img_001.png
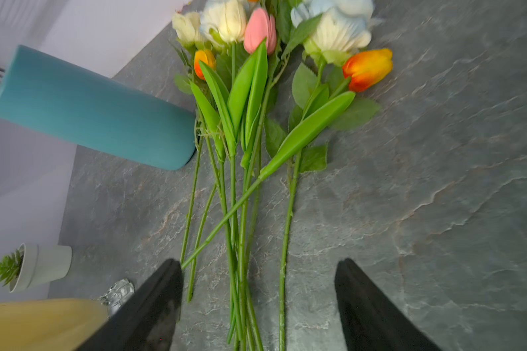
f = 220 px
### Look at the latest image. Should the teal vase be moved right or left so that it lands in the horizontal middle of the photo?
right

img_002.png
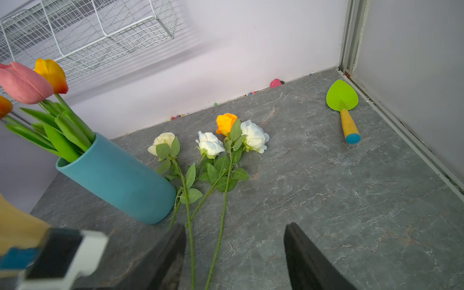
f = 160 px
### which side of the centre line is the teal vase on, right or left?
left

